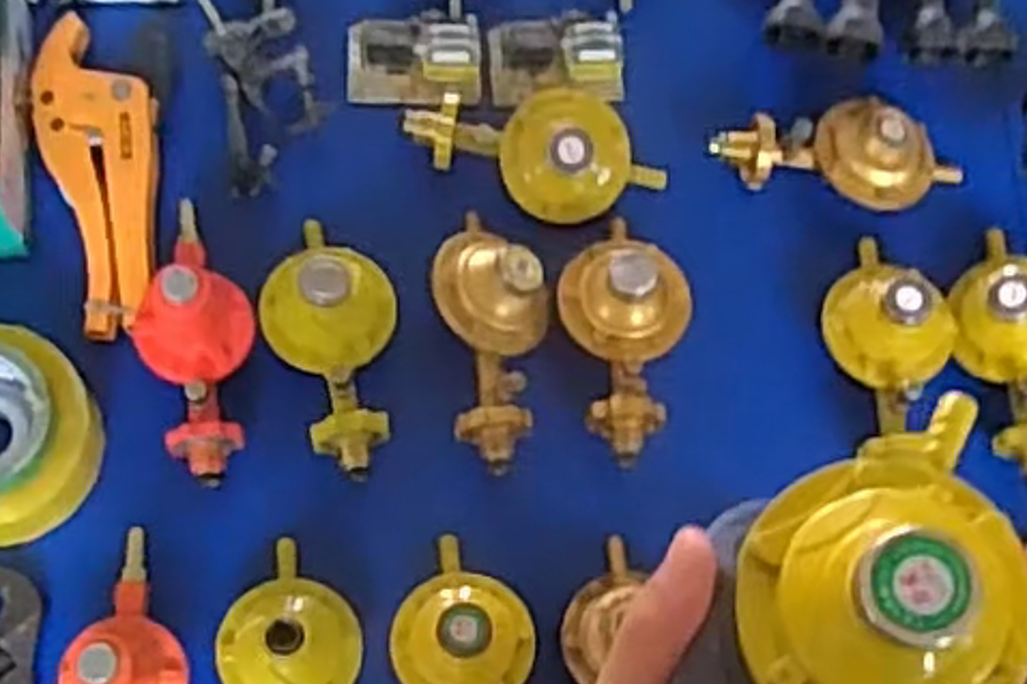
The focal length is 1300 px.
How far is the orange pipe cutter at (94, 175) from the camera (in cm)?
84.1
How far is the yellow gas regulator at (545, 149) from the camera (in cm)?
85.1
